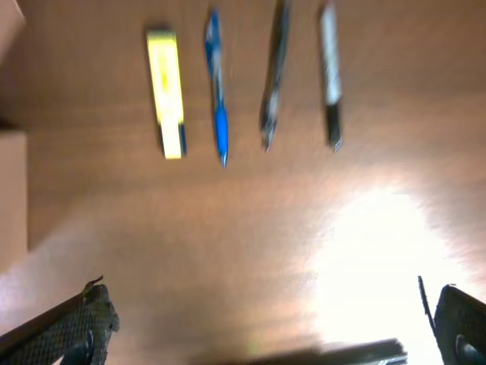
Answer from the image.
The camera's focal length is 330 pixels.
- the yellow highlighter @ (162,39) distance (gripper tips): 286 millimetres.
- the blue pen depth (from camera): 314 millimetres.
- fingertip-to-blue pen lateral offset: Left: 60 millimetres.
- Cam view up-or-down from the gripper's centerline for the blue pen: Up.
